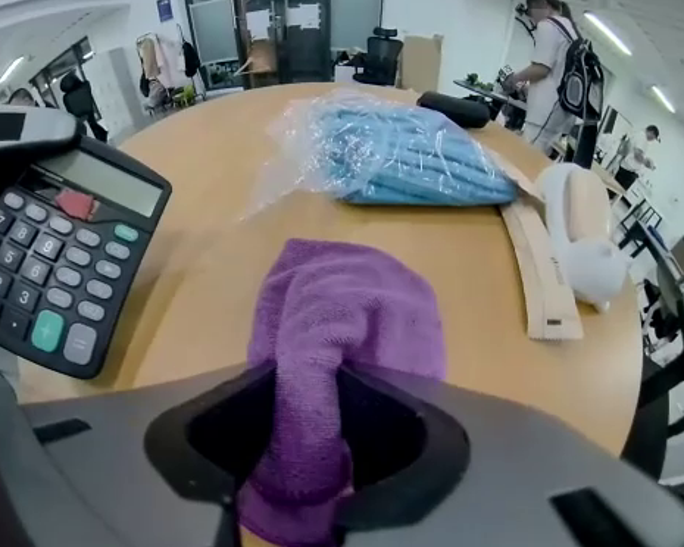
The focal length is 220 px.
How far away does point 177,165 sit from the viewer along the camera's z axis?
23.5 cm

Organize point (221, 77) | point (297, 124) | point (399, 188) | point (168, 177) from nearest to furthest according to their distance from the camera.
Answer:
point (399, 188) < point (168, 177) < point (297, 124) < point (221, 77)

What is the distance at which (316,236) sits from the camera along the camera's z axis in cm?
17.3

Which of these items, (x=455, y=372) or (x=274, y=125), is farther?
(x=274, y=125)

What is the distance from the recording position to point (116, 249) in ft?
0.33

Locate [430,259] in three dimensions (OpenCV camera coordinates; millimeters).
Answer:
(69, -10, 169)

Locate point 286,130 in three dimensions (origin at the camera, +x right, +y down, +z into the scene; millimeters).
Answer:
(-76, -206, 272)

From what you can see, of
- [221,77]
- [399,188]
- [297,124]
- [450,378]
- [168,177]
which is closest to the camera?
[450,378]

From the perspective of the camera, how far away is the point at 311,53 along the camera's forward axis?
9.233 feet

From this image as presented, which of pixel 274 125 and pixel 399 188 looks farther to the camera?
pixel 274 125

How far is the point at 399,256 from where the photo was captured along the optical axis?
168 mm

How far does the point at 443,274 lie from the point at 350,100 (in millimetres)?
259

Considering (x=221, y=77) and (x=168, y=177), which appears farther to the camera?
(x=221, y=77)

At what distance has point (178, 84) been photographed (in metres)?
2.40

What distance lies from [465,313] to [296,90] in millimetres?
676

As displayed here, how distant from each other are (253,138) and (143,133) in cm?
34.5

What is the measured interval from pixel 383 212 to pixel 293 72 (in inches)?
184.30

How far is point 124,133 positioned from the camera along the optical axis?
88.51 inches

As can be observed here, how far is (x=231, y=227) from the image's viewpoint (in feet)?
0.57

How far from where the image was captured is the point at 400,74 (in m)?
2.83

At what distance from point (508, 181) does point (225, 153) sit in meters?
0.35

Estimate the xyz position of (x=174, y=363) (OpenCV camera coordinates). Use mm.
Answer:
(-98, 57, 107)

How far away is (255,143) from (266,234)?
0.645ft
